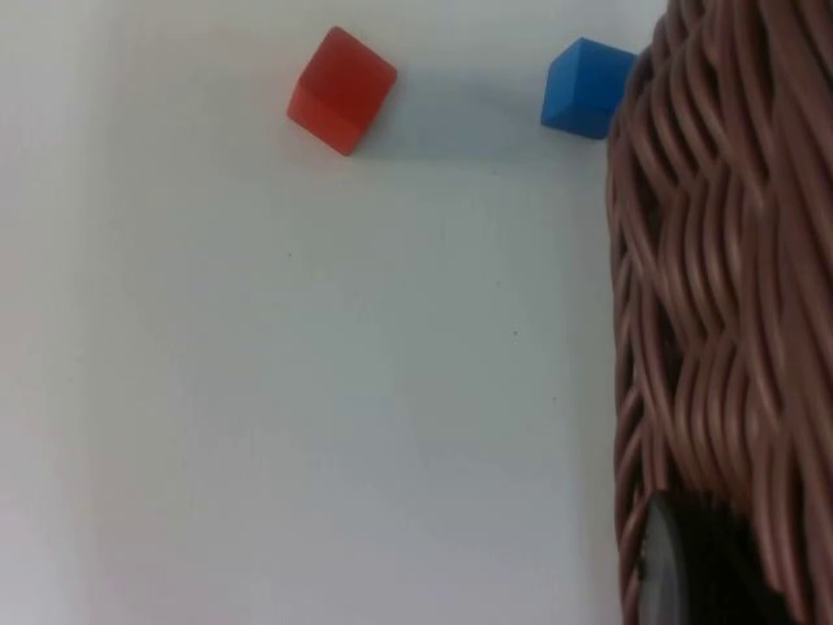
narrower than 0.02m, the small red cube at [341, 89]?
[a] No
[b] Yes
-> [a] No
Measure the small blue cube at [588, 86] to the small red cube at [341, 89], straight line.
[a] 0.323m
[b] 0.104m
[c] 0.183m
-> [b] 0.104m
Report the depth value at the small red cube at [341, 89].
[a] 0.555m
[b] 0.292m
[c] 0.153m
[d] 0.080m
-> [b] 0.292m
